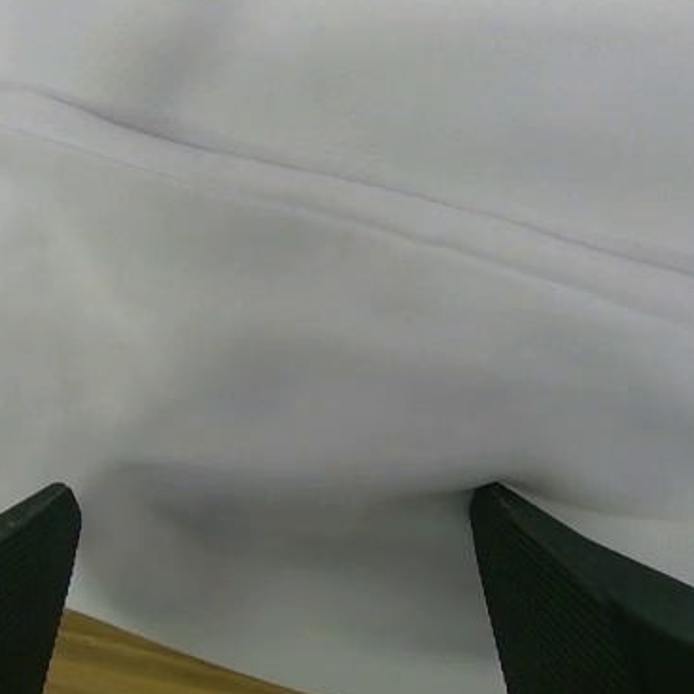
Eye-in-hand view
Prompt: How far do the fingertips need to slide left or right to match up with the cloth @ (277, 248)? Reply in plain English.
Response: Probably 0.2 centimetres right.

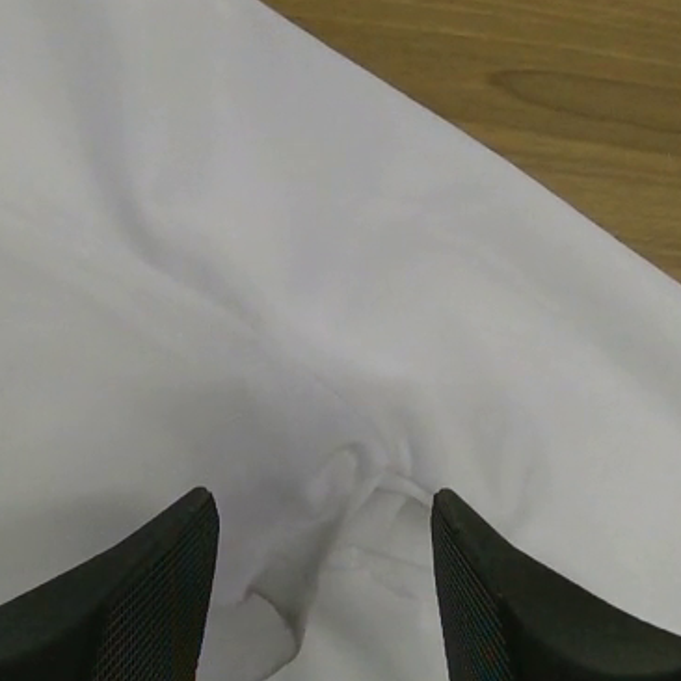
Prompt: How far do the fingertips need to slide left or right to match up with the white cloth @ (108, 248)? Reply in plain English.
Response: Probably 5.4 centimetres left.

